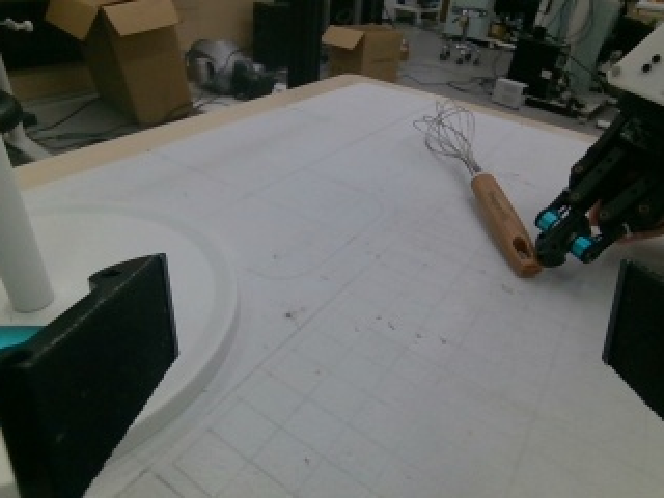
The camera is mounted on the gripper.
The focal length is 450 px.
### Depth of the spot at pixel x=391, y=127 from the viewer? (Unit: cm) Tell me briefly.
About 57.2 centimetres from the camera.

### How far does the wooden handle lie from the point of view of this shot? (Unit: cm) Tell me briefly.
The depth is 35.3 centimetres.

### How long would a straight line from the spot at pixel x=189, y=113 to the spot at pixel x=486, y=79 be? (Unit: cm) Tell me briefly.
Straight line: 244.9 centimetres.

